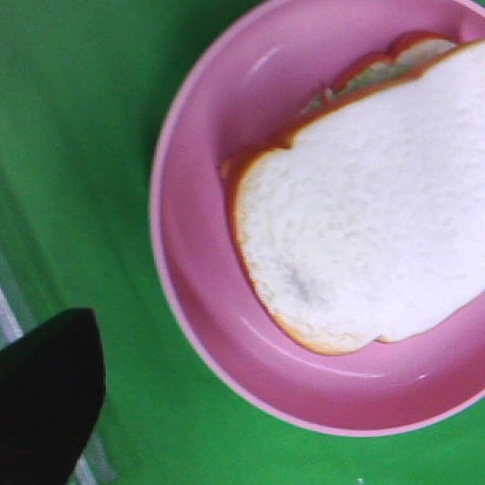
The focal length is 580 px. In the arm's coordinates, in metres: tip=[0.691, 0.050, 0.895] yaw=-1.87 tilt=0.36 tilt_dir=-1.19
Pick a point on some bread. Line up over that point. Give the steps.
Bread: at (393, 208)
Going straight down, the gripper lands at: (239, 230)
Error right in the image: about 0.064 m
Error up in the image: about 0.008 m
Image right, in the arm's axes = (cos(yaw), sin(yaw)) = (cos(-1.87), sin(-1.87)) = (-0.295, -0.956)
Image up, in the arm's axes = (-sin(yaw), cos(yaw)) = (0.956, -0.295)
Move = error right * image right + error up * image up = 0.064 * (-0.295, -0.956) + 0.008 * (0.956, -0.295) = (-0.011, -0.064) m
New position = tip + move = (0.691, 0.050) + (-0.011, -0.064) = (0.680, -0.014) m
Distance to move = sqrt((-0.011)^2 + (-0.064)^2) = 0.065 m
Lined up before the move (within 0.02 m)? 0.065 >= 0.02, so no
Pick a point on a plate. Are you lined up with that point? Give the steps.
Plate: at (263, 69)
Going straight down, the gripper lands at: (239, 230)
Error right in the image: about 0.016 m
Error up in the image: about 0.067 m
Image right, in the arm's axes = (cos(yaw), sin(yaw)) = (cos(-1.87), sin(-1.87)) = (-0.295, -0.956)
Image up, in the arm's axes = (-sin(yaw), cos(yaw)) = (0.956, -0.295)
Move = error right * image right + error up * image up = 0.016 * (-0.295, -0.956) + 0.067 * (0.956, -0.295) = (0.059, -0.035) m
New position = tip + move = (0.691, 0.050) + (0.059, -0.035) = (0.750, 0.015) m
Distance to move = sqrt(0.059^2 + (-0.035)^2) = 0.069 m
Lined up (within 0.02 m)? 0.069 >= 0.02, so no
